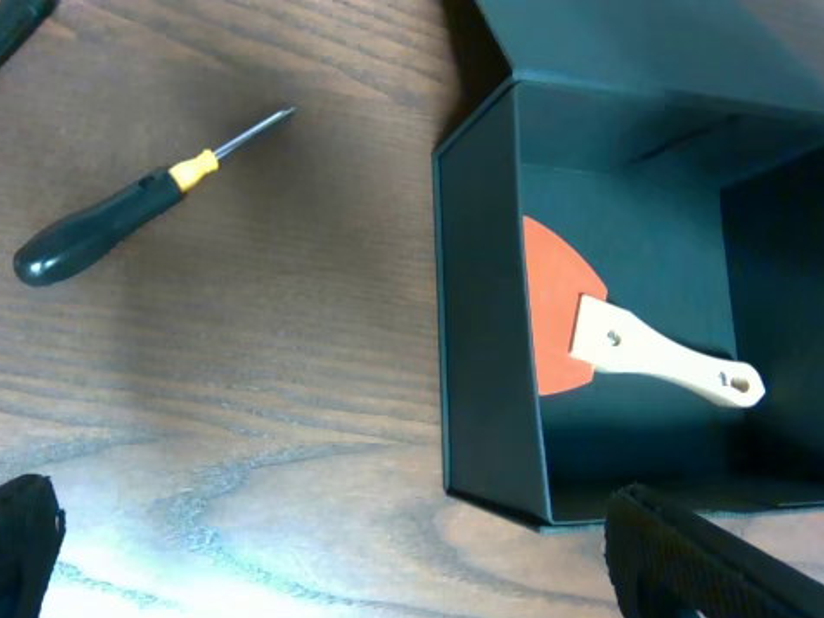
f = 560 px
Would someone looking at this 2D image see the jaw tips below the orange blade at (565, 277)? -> Yes.
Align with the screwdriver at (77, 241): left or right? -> Left!
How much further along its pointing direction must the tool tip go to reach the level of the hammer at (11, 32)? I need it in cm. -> Approx. 21.3 centimetres.
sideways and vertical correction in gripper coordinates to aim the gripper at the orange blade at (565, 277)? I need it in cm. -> It's 12.4 centimetres right and 4.4 centimetres down in the gripper's frame.
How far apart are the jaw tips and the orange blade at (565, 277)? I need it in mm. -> 248 millimetres.
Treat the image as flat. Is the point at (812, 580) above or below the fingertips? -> In the image, the point at (812, 580) is below the fingertips.
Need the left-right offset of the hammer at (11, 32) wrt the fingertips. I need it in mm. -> 148 millimetres left or so.
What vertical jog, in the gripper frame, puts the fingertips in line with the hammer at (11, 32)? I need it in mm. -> The up/down offset of the hammer at (11, 32) from the tool axis, in the tool frame, is 76 millimetres up.
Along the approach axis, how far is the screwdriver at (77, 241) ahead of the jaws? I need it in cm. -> Around 15.7 centimetres to go.
